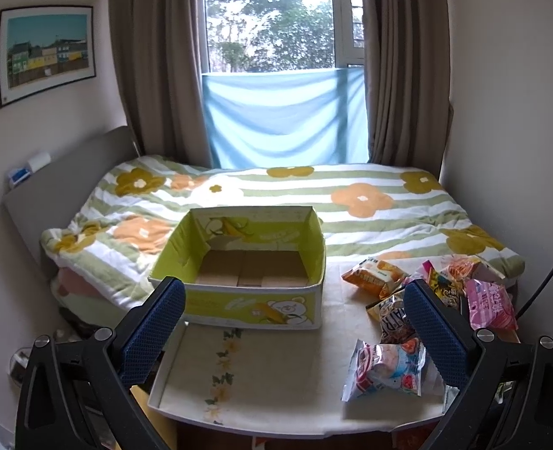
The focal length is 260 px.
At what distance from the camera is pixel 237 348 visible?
45.1cm

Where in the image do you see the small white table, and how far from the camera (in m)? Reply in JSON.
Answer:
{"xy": [262, 377], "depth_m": 0.396}

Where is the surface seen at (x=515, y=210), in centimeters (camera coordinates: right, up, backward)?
(100.8, 3.8, -74.1)

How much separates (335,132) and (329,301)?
1366 mm

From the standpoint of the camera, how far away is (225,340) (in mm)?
467

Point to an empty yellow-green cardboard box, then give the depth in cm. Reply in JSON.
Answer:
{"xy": [250, 272], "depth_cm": 61.3}

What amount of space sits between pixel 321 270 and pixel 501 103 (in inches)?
45.33

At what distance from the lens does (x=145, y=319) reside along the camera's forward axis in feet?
0.275

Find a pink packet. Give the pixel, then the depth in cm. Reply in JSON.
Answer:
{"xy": [489, 304], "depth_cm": 32.4}

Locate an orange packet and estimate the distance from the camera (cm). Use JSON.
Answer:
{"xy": [374, 275], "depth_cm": 50.7}

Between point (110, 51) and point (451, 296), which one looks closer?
point (451, 296)

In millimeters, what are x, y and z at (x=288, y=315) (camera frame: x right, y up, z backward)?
(19, -160, -437)

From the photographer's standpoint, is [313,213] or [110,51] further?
[110,51]

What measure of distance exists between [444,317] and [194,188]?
1466mm

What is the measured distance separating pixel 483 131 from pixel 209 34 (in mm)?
1850

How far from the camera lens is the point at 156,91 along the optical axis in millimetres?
1466

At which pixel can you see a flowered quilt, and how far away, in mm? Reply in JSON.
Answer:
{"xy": [296, 197], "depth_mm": 1287}

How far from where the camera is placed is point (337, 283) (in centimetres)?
56.8

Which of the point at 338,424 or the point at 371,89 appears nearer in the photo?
the point at 338,424

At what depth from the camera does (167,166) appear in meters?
1.590

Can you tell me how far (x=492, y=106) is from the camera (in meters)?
0.802

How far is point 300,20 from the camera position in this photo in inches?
51.87
